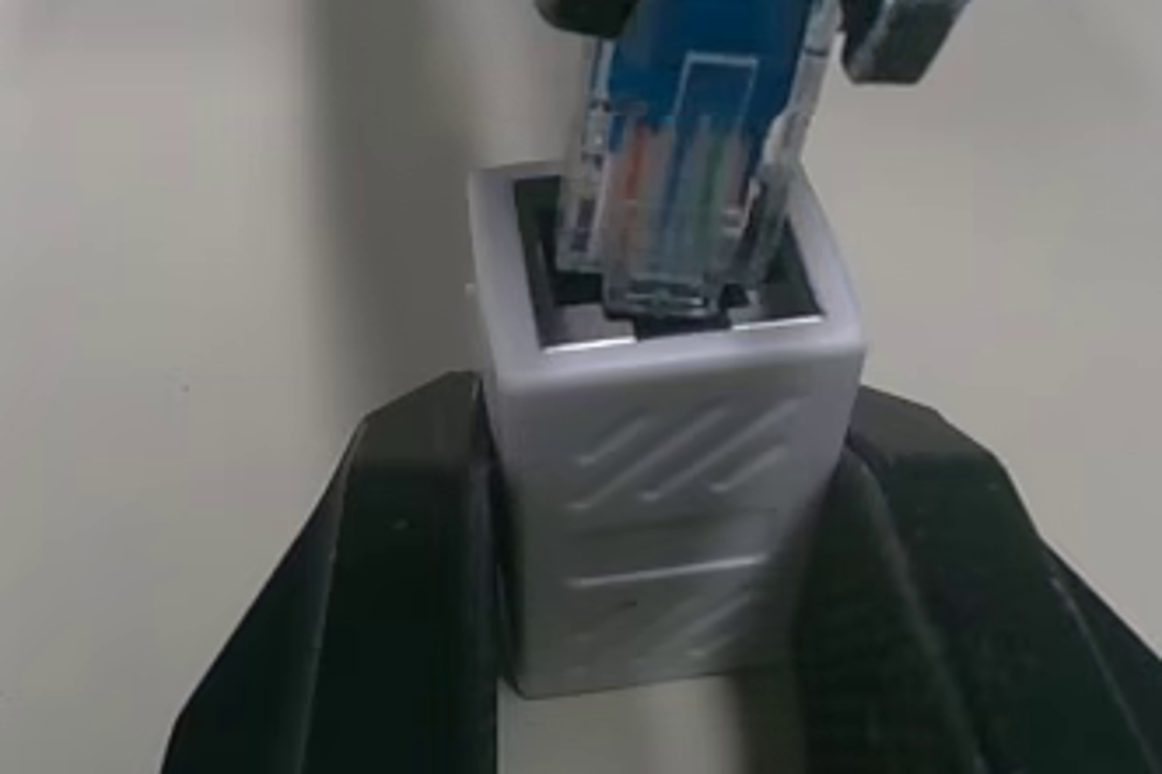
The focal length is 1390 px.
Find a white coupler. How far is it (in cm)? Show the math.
Location: (666, 499)
Opposite edges: (492, 436), (854, 394)
Size in pixels = sqrt((854 - 492)**2 + (436 - 394)**2) = 364 px
Physical size ~ 2.1 cm
Depth = focal length * physical size / size in pixels = 1390 * 2.1 / 364 = 8.0 cm
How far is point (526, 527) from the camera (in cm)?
8.3
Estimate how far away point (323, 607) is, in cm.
6.9
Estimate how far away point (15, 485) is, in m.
0.110
